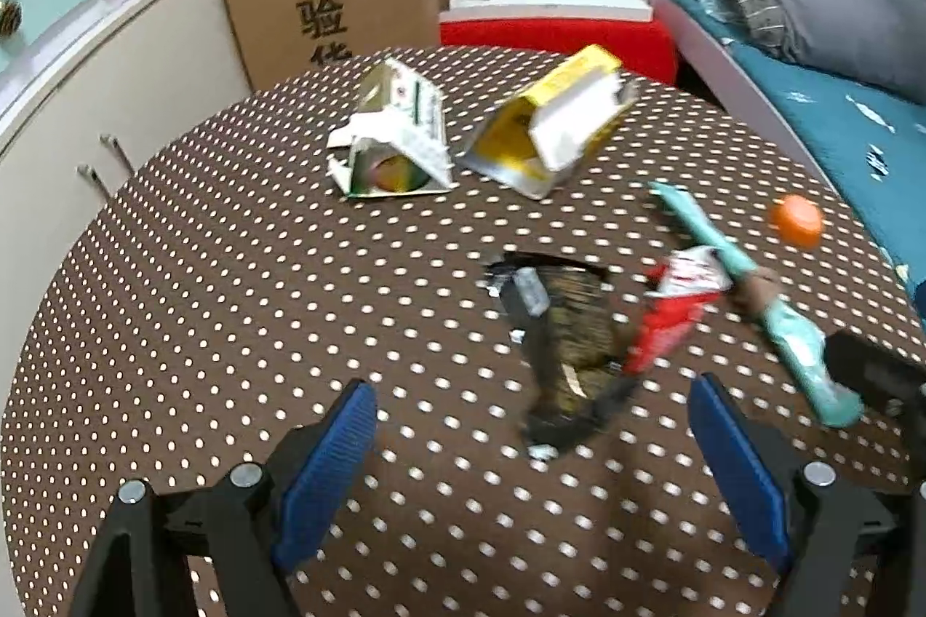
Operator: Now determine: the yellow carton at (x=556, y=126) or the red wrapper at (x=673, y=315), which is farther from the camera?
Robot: The yellow carton, I'd say.
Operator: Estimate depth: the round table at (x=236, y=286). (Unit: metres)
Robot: Around 0.186 metres.
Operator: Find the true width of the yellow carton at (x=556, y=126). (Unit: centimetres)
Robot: I'd put it at 4.6 centimetres.
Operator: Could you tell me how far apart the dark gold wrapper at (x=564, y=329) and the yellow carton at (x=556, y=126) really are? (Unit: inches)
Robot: I'd say 3.9 inches.
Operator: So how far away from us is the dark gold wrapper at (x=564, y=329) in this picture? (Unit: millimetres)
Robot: Roughly 161 millimetres.
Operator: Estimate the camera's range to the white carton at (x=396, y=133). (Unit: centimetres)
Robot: Close to 19.7 centimetres.
